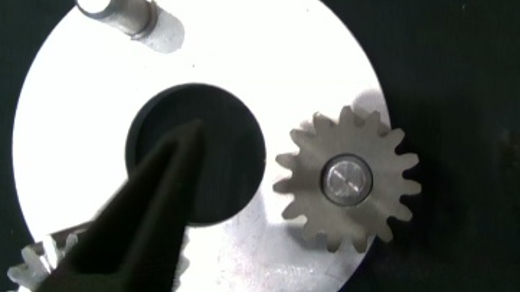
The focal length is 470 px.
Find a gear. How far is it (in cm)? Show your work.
Pixel: (347, 184)
Edge pixels: (344, 238), (351, 107)
Span in the image = sqrt((351 - 344)^2 + (238 - 107)^2) = 131 px
Physical span: about 3.8 cm
Distance = focal length * physical span / span in the image = 470 * 3.8 / 131 = 13.6 cm
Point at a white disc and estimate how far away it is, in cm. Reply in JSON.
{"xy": [271, 48], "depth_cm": 15.9}
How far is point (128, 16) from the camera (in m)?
0.146
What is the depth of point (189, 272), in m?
0.166
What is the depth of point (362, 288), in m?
0.168
